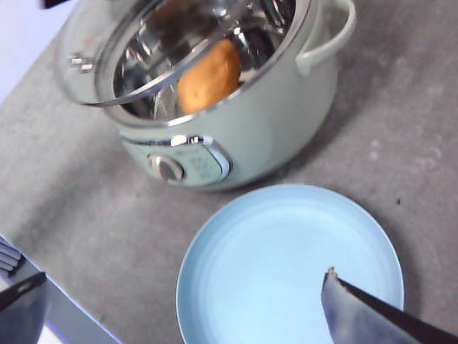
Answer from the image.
The way the orange-brown potato must go, vertically in the frame, to land at the plate near (290, 294) is down.
Considering only the image's vertical axis, the way the plate near (290, 294) lies from the raised lid is down.
Which way the plate near (290, 294) moves to reach the raised lid, left or right in the image: left.
